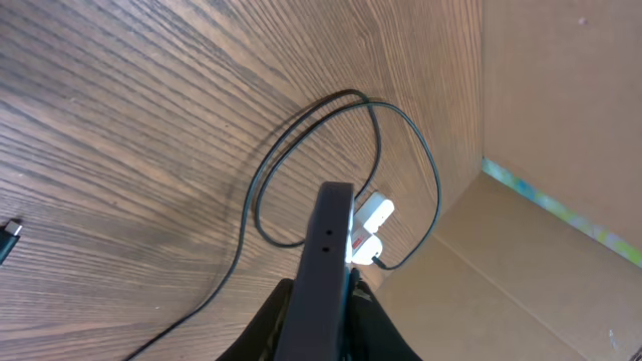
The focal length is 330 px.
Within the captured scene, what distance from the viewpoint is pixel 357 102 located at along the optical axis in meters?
0.362

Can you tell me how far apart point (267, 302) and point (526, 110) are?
58.9 cm

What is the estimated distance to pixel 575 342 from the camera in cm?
65.0

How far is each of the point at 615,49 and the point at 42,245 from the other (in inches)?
21.83

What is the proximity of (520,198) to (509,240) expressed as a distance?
0.109m

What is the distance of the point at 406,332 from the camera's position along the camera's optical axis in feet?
2.564

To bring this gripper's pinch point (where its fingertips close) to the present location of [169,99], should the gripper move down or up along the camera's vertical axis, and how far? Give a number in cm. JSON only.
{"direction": "up", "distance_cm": 9.0}

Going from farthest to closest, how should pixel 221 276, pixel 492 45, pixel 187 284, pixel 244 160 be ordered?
pixel 492 45 → pixel 221 276 → pixel 187 284 → pixel 244 160

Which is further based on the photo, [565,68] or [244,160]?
[565,68]

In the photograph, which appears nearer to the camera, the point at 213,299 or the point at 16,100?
the point at 16,100

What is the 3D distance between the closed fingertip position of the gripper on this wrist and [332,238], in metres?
0.017

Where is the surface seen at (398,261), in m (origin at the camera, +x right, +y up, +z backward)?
(0.195, -0.204, -0.829)

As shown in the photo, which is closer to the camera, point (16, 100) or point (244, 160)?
point (16, 100)

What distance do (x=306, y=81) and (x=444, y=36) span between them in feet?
0.702

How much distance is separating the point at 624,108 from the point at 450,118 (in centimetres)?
21.7

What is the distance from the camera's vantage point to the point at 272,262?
1.434 ft

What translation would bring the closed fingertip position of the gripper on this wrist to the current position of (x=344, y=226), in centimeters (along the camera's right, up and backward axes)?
(0.8, 2.0, -0.6)

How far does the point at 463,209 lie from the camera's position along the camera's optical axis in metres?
0.832

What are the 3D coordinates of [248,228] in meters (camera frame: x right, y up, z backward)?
(-0.082, -0.052, -0.363)

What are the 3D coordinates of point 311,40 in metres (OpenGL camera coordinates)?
(-0.009, 0.118, -0.274)

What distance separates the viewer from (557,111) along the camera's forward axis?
1.580 ft

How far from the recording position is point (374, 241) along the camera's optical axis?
0.493 meters

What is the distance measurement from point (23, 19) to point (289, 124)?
0.195 meters

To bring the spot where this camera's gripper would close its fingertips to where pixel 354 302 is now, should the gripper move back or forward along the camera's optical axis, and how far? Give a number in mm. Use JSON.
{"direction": "back", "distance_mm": 18}

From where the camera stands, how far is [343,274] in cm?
8.6

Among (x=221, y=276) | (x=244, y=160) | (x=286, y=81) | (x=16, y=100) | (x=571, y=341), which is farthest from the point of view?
(x=571, y=341)

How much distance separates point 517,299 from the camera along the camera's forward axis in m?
0.716
